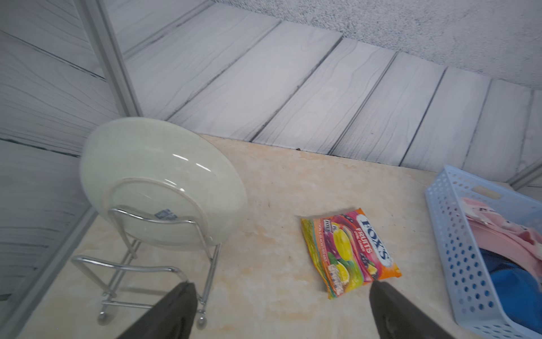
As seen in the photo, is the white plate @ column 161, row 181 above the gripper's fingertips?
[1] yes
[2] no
1
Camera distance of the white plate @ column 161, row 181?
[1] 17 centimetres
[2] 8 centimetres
1
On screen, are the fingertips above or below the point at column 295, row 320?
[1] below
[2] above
2
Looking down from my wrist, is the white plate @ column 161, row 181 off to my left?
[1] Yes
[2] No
1
